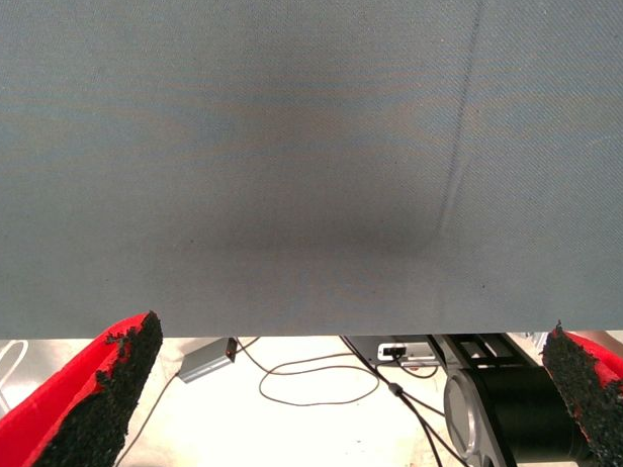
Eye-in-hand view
Please tell me the depth of pixel (523, 197) as seen from the camera.
=> 197 mm
Camera-to-pixel (594, 131) range?
=> 181 mm
Is the distance from the camera to pixel (344, 301) smaller than the distance from the camera to pixel (573, 76)?
=> nope
For this image, is pixel (284, 261) less than 300 mm away from the camera?
=> yep
Estimate the distance that separates pixel (523, 197) and pixel (344, 301).
=> 109 mm
